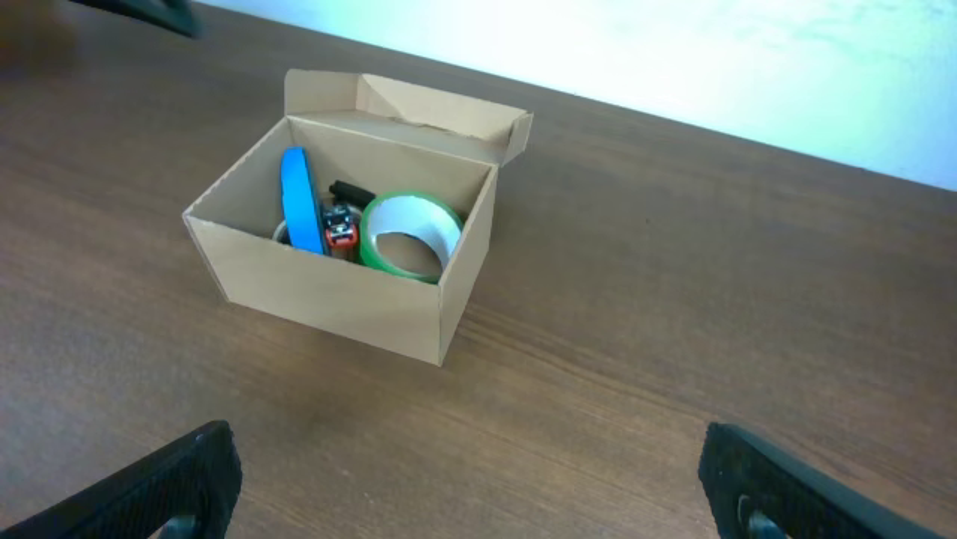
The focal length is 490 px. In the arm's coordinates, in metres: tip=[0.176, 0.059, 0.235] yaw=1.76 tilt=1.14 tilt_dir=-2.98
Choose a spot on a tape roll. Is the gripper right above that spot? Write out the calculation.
Tape roll: at (407, 211)
Spot straight below the gripper: below the picture
Offset right in the picture ~ -0.048 m
Offset up in the picture ~ 0.273 m
Picture right, in the arm's axes = (cos(yaw), sin(yaw)) = (cos(1.76), sin(1.76)) = (-0.188, 0.982)
Picture up, in the arm's axes = (-sin(yaw), cos(yaw)) = (-0.982, -0.188)
Move = offset right * picture right + offset up * picture up = -0.048 * (-0.188, 0.982) + 0.273 * (-0.982, -0.188) = (-0.259, -0.098) m
Target = tip + move = (0.176, 0.059) + (-0.259, -0.098) = (-0.083, -0.039) m
Distance to move = sqrt((-0.259)**2 + (-0.098)**2) = 0.277 m
Lined up (within 0.02 m)? 0.277 >= 0.02, so no
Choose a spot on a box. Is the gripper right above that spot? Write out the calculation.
Box: at (394, 135)
Spot straight below the gripper: below the picture
Offset right in the picture ~ -0.064 m
Offset up in the picture ~ 0.336 m
Picture right, in the arm's axes = (cos(yaw), sin(yaw)) = (cos(1.76), sin(1.76)) = (-0.188, 0.982)
Picture up, in the arm's axes = (-sin(yaw), cos(yaw)) = (-0.982, -0.188)
Move = offset right * picture right + offset up * picture up = -0.064 * (-0.188, 0.982) + 0.336 * (-0.982, -0.188) = (-0.318, -0.126) m
Target = tip + move = (0.176, 0.059) + (-0.318, -0.126) = (-0.142, -0.067) m
Distance to move = sqrt((-0.318)**2 + (-0.126)**2) = 0.342 m
Lined up (within 0.02 m)? 0.342 >= 0.02, so no
